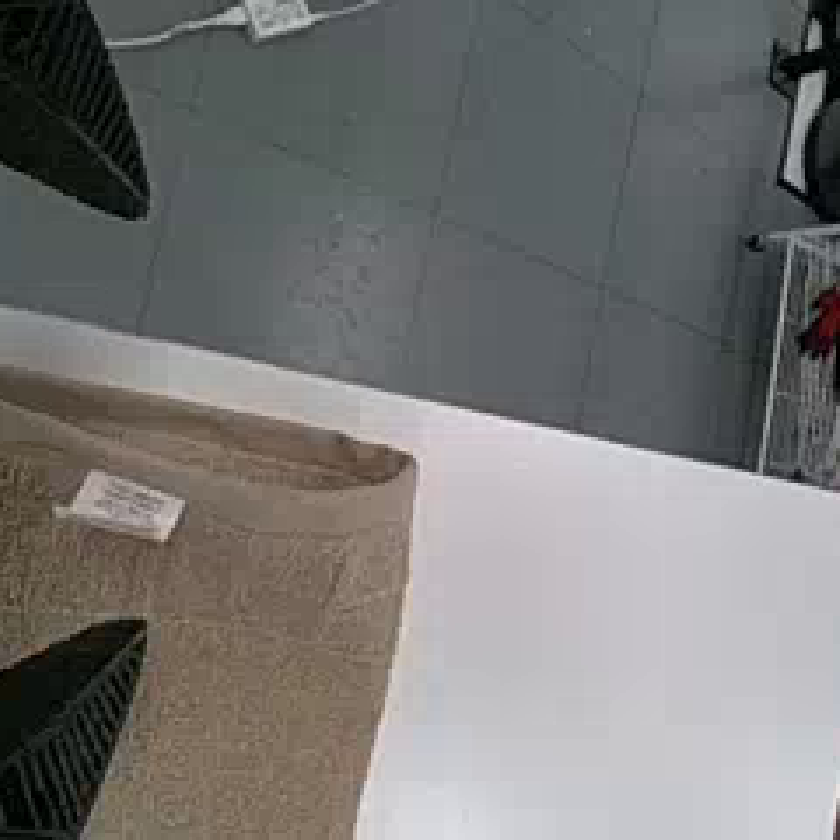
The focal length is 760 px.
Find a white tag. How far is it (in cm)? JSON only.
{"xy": [127, 509], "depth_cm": 24.0}
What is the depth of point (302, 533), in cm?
26.7
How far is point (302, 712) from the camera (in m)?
0.279
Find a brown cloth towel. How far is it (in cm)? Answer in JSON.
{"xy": [267, 593], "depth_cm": 26.8}
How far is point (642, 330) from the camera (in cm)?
155.5
